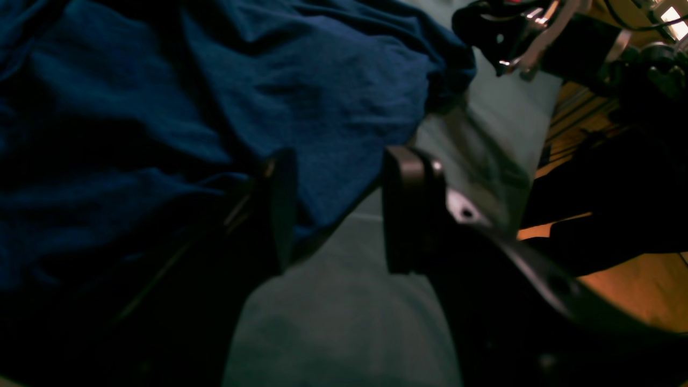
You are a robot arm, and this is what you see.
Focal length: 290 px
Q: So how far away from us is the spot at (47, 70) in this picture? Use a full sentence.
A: From the viewpoint of this photo, the spot at (47, 70) is 6.2 inches away.
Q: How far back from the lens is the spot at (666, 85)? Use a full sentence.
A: From the lens, the spot at (666, 85) is about 11.1 inches away.
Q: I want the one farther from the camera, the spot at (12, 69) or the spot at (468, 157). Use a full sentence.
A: Of the spot at (12, 69) and the spot at (468, 157), the camera is farther from the spot at (468, 157).
